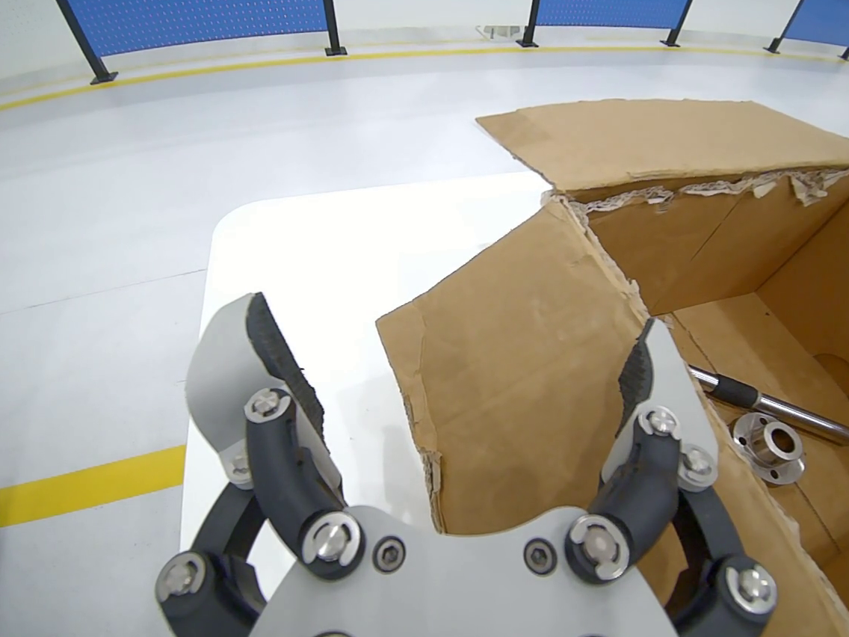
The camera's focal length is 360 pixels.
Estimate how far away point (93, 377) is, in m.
0.907
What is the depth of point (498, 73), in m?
2.220
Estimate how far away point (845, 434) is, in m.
0.268
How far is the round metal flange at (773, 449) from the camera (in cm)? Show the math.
Physical size ≈ 5.7 cm
Edge pixels: (748, 413), (796, 482)
Size in the image = √((796 − 748)² + (482 − 413)²) = 84 px
Depth = focal length × physical size / size in the image = 360 × 5.7 / 84 = 24.4 cm
